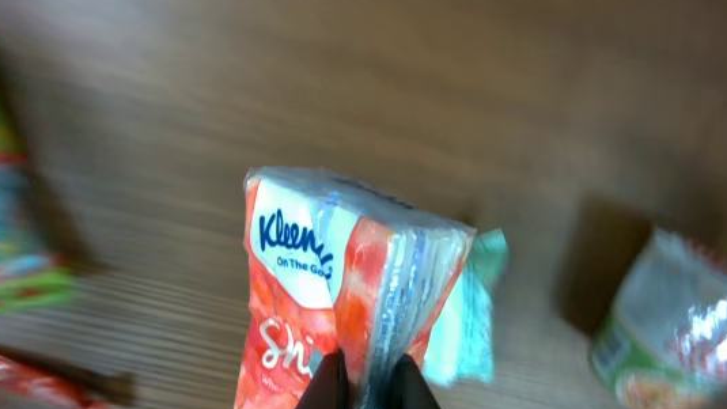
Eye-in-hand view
pixel (371, 71) camera range: 28.3 cm.
sensor-to-pixel (655, 182) distance: 30.8 cm.
pixel (415, 118) z distance from camera: 29.2 cm.
pixel (537, 192) depth estimate: 30.7 cm.
